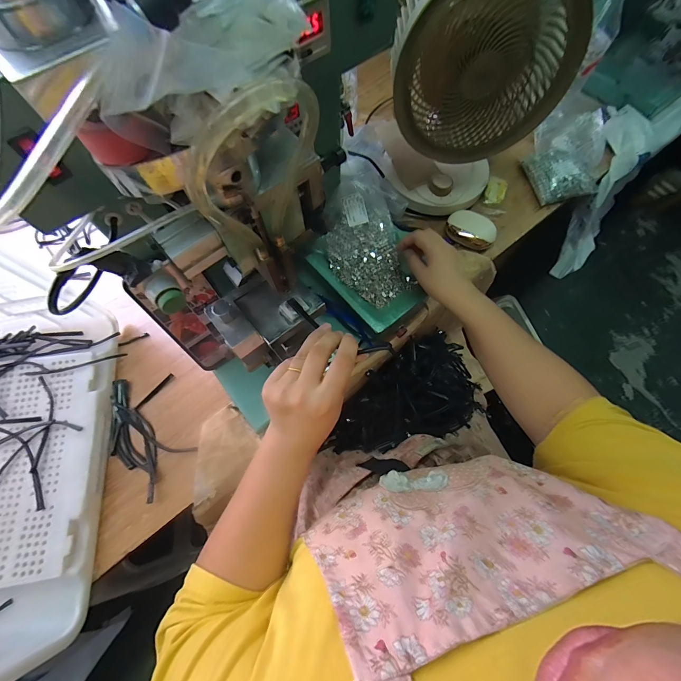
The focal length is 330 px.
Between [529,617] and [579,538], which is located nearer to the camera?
[529,617]

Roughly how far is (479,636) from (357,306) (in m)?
0.366

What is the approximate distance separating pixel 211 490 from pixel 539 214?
2.407 ft

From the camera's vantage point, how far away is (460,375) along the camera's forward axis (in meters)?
0.667

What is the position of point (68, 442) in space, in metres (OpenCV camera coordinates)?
(-0.371, 0.139, 0.445)

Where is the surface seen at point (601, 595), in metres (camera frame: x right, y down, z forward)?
(0.156, 0.152, 0.195)

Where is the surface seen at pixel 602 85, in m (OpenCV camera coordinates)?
(0.607, -0.591, 0.756)

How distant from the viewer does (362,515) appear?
28.8cm

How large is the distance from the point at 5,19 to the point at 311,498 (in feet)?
1.644

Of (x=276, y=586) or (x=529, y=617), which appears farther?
(x=276, y=586)

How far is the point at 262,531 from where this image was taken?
0.311 m

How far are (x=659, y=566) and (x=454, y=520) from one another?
119mm

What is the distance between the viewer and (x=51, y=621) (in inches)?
15.07

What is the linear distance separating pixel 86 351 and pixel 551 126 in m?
0.944

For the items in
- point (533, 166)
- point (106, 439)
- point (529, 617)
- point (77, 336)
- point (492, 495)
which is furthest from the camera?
point (533, 166)

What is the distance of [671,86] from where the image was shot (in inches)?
27.04

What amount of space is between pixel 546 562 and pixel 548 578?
1.0cm

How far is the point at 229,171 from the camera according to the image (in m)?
0.200

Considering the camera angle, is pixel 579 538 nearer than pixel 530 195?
Yes

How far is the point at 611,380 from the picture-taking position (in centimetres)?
130.4

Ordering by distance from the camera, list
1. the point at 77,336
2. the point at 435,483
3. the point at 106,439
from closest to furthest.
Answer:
1. the point at 435,483
2. the point at 106,439
3. the point at 77,336

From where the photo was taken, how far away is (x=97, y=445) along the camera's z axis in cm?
45.3

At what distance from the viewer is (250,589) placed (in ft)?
0.973
